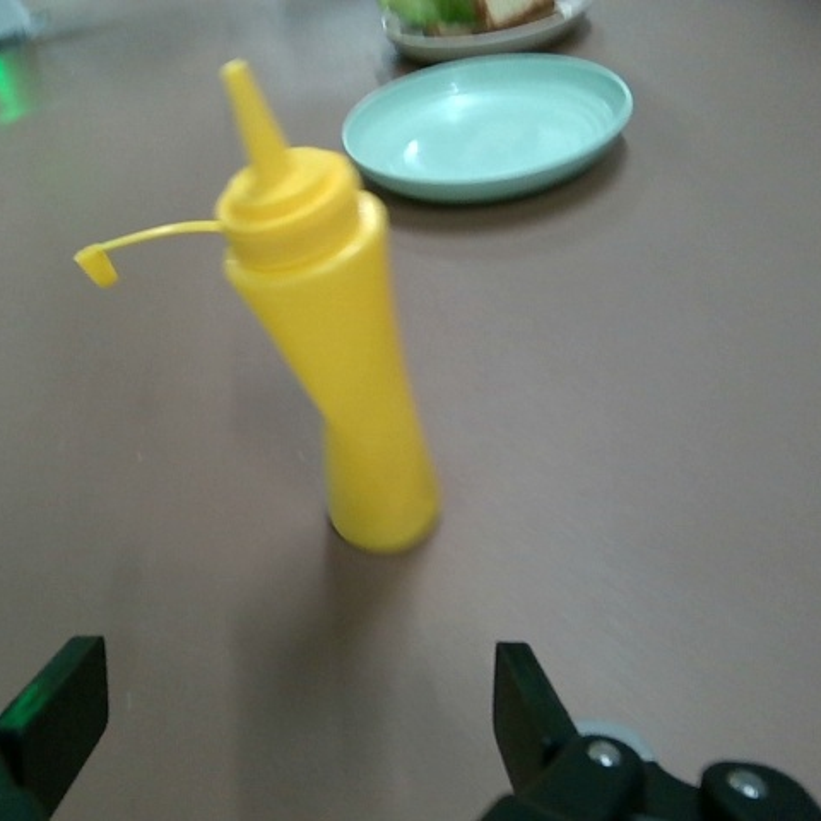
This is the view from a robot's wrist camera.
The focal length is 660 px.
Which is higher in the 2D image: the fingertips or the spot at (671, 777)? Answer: The fingertips.
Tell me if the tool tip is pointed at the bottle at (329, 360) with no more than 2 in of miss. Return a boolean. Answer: False
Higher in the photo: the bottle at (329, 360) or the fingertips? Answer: The bottle at (329, 360).
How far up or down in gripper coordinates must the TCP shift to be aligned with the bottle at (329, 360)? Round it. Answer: 7 cm up.
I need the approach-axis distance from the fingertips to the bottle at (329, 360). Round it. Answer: Roughly 4 cm.
